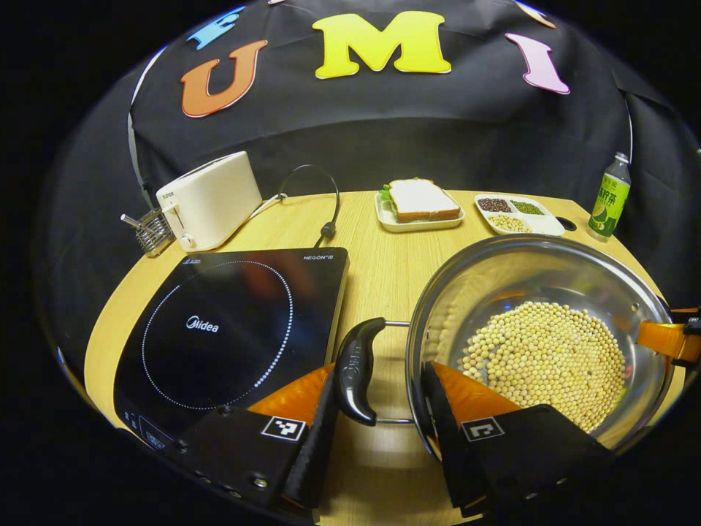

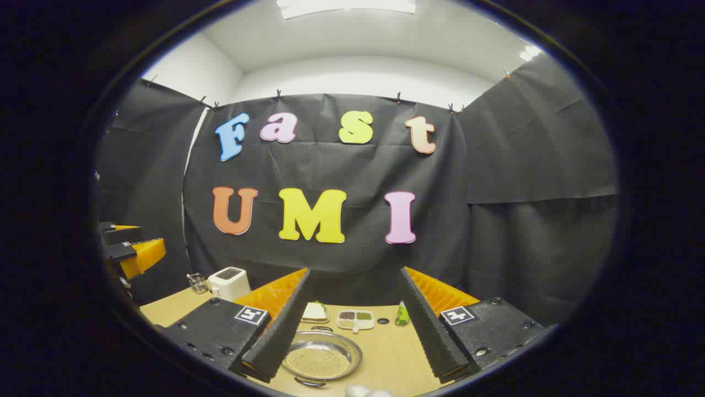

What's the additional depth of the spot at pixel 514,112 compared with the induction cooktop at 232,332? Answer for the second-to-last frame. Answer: 18.7 cm farther.
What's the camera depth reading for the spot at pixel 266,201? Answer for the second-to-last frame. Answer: Estimated at 55.5 cm.
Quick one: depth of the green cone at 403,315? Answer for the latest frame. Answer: Depth: 53.8 cm.
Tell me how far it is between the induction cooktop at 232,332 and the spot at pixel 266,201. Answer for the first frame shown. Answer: About 46.2 cm.
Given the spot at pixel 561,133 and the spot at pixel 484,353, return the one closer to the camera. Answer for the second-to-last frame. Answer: Going with the spot at pixel 484,353.
